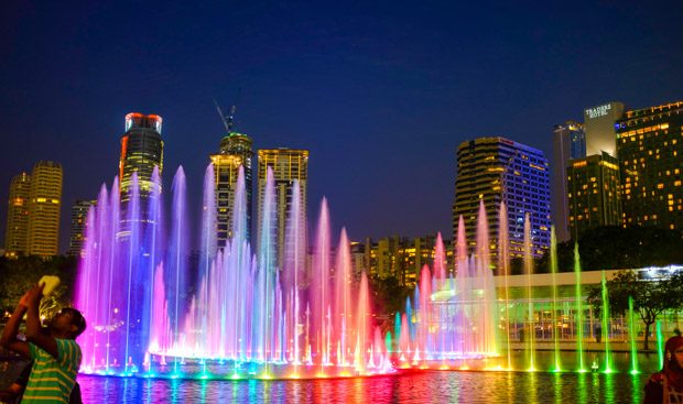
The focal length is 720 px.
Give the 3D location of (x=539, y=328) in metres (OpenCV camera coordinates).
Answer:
(13.81, 8.85, 50.31)

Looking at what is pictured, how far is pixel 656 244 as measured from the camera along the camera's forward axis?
71.1m

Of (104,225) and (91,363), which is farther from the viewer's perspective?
(104,225)

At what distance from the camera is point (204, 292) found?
1941 inches

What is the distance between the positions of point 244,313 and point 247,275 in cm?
219

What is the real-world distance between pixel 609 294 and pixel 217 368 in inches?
1069

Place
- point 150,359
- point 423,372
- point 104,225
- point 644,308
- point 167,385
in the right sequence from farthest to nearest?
point 644,308 → point 104,225 → point 150,359 → point 423,372 → point 167,385

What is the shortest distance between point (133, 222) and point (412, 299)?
42578 mm

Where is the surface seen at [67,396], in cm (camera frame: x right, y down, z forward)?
(-185, 132, 486)

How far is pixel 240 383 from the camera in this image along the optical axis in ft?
61.6

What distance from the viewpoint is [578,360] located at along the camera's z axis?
3209 centimetres

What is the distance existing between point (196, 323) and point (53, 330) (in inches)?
1862

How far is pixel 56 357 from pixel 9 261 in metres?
53.1

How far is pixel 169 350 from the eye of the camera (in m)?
40.3

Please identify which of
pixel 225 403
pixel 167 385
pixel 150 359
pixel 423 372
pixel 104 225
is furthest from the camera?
pixel 104 225

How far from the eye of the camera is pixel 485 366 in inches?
1092

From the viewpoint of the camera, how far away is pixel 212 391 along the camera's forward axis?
1678 cm

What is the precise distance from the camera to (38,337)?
452cm

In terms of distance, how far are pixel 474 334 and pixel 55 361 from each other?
4631 centimetres

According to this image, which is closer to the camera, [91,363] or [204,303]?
[91,363]

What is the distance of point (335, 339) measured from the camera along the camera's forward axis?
2141 inches

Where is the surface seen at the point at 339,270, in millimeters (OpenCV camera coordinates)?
(-103, 4242, 44750)

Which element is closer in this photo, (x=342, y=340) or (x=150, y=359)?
(x=150, y=359)
